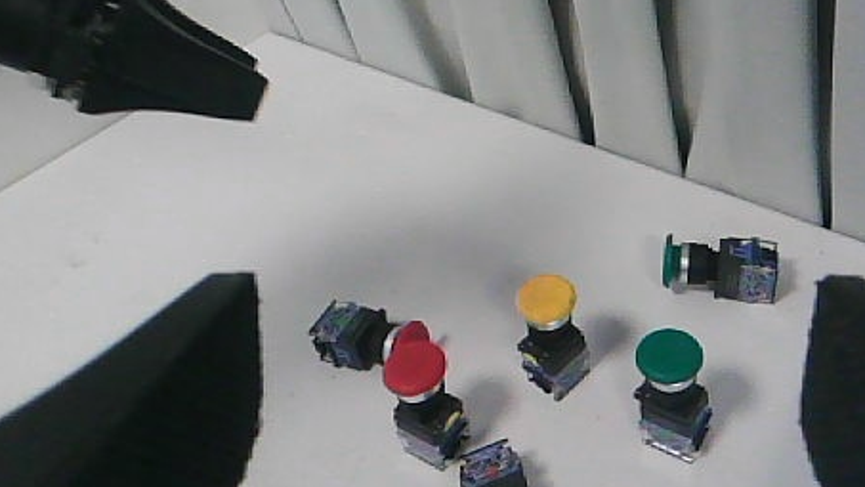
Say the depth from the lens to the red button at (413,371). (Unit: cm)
55.2
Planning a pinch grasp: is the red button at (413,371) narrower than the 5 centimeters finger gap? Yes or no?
Yes
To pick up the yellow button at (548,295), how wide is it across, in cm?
3.5
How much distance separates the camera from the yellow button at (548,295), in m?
0.578
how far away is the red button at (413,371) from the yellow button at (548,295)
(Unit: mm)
93
